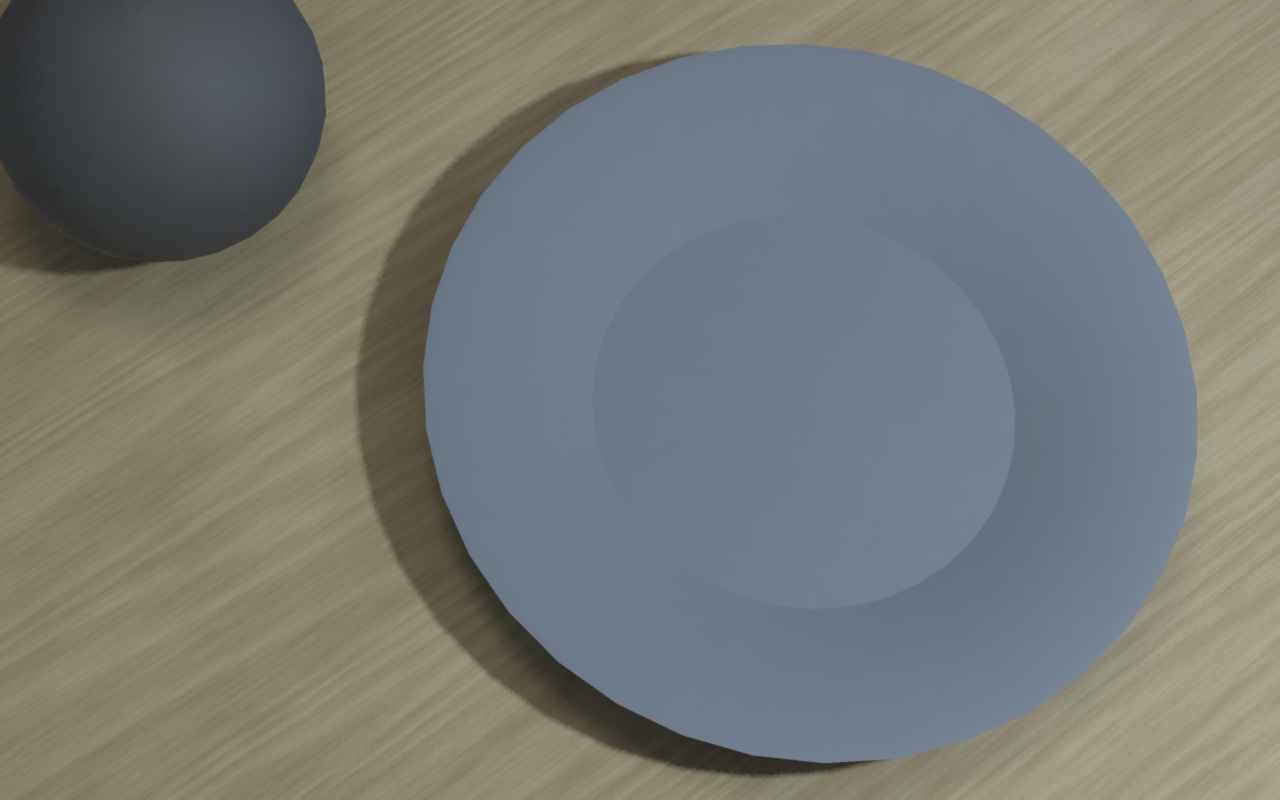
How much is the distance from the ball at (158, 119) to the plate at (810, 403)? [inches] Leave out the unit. 5.7
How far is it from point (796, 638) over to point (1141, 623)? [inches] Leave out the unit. 2.9
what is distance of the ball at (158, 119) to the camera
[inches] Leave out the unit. 16.4
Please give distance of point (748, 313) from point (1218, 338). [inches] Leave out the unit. 4.0
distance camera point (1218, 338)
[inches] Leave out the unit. 18.9
